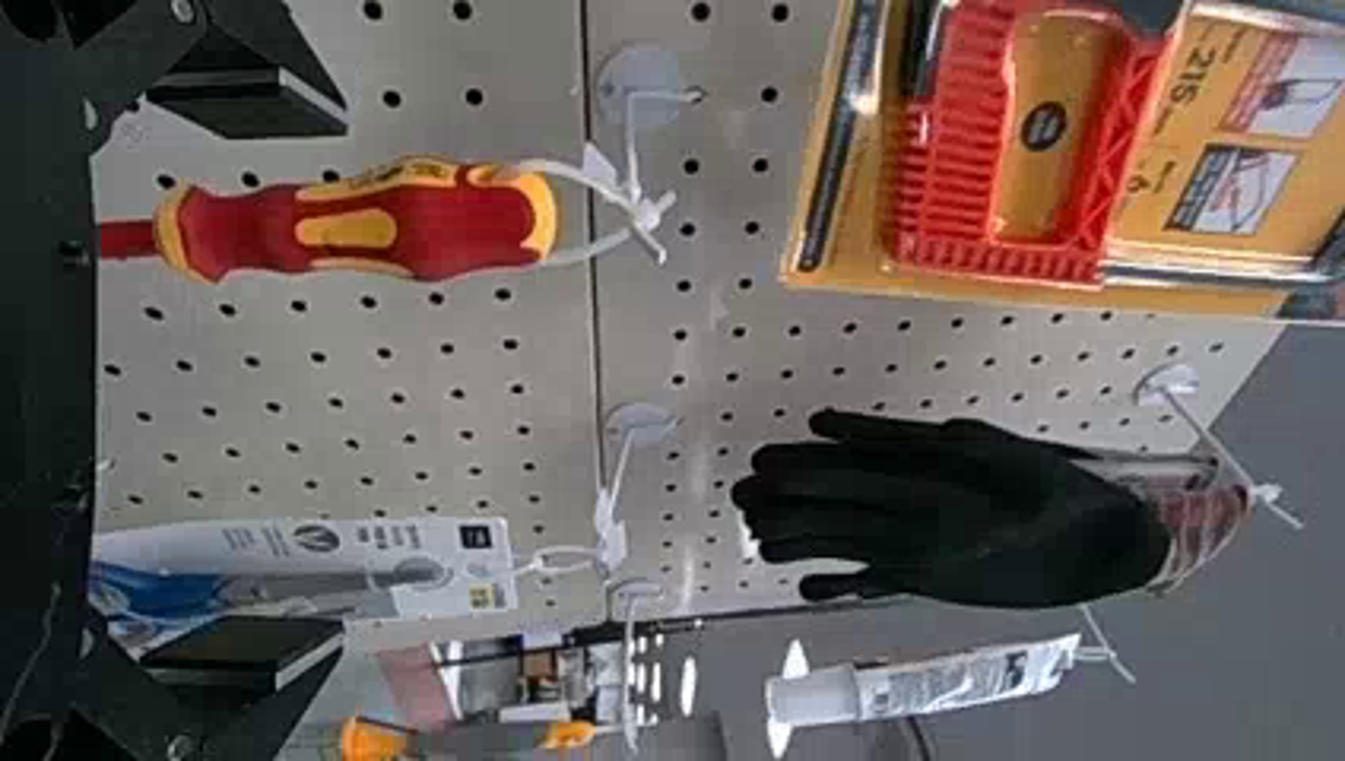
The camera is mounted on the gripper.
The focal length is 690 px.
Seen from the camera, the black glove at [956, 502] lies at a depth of 307 millimeters.
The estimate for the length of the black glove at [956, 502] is 190 millimeters.
